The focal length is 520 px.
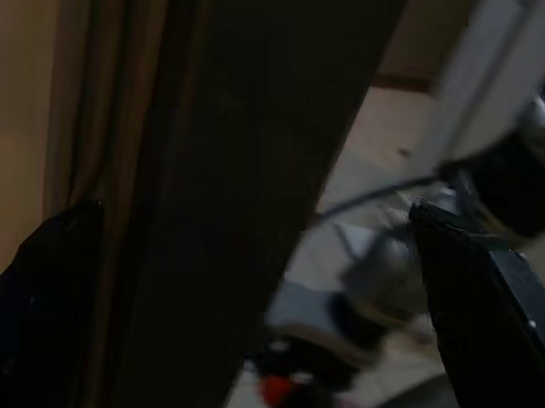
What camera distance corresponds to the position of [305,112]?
0.088m

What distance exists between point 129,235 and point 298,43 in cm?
4.8

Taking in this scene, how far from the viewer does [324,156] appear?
9.5 cm

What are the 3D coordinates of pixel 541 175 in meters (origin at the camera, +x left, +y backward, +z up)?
(-0.129, -0.262, 0.014)

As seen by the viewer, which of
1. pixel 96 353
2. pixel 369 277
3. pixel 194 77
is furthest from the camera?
pixel 369 277

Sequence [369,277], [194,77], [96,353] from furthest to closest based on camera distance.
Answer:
[369,277], [96,353], [194,77]

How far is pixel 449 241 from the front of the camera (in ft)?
0.303

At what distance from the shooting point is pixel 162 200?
90 mm

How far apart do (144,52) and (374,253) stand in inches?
10.30

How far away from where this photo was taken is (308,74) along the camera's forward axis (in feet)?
0.274

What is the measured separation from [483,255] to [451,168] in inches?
9.12

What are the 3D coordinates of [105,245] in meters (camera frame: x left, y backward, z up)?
(0.032, -0.099, -0.008)

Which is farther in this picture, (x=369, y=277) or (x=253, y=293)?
(x=369, y=277)

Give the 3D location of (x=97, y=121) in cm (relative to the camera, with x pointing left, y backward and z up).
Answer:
(3.1, -8.9, 1.5)

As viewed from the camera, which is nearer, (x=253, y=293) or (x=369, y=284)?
(x=253, y=293)

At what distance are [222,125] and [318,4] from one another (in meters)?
0.024

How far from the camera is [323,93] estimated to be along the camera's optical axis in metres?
0.087

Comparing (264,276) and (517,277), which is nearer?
(517,277)

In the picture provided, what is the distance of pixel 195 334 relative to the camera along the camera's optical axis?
114mm

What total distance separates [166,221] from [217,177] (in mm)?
12

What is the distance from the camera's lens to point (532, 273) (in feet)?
0.266

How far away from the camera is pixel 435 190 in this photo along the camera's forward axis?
31.2 centimetres
